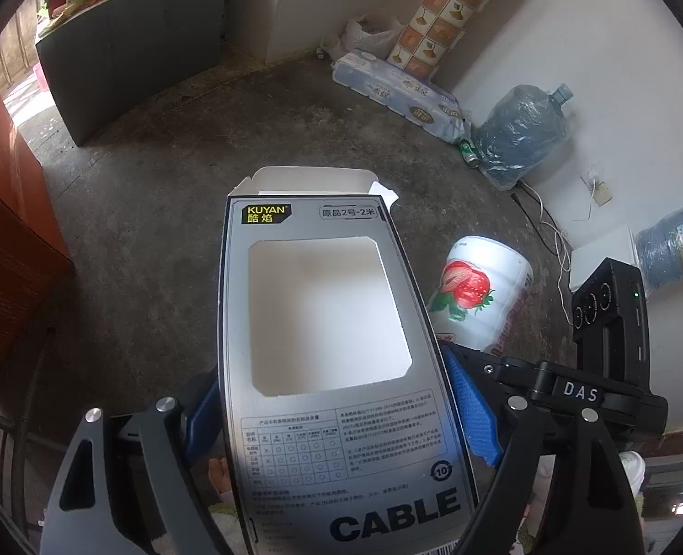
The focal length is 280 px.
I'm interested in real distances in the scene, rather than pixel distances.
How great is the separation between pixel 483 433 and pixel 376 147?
827mm

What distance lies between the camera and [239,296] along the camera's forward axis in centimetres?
9.9

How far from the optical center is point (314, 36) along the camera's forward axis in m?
0.770

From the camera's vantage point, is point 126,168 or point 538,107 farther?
point 538,107

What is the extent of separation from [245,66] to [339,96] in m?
0.359

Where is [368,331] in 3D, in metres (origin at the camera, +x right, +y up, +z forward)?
(0.009, -0.019, 0.099)

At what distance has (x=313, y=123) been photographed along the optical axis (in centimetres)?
72.6

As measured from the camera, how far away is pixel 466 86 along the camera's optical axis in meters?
0.889

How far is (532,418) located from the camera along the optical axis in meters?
0.061

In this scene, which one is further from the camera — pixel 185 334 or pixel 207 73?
pixel 207 73

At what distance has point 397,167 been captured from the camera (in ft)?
2.524

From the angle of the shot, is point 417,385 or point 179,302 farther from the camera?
point 179,302

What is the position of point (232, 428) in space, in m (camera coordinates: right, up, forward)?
(-0.034, -0.048, 0.075)

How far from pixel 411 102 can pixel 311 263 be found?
0.937 metres

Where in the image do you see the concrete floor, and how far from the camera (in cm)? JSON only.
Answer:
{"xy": [158, 176], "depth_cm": 54.2}

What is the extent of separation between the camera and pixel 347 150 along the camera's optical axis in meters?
0.730

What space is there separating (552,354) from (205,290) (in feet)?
3.601

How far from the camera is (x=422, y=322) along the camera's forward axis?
0.103 meters

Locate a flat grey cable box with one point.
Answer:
(328, 349)
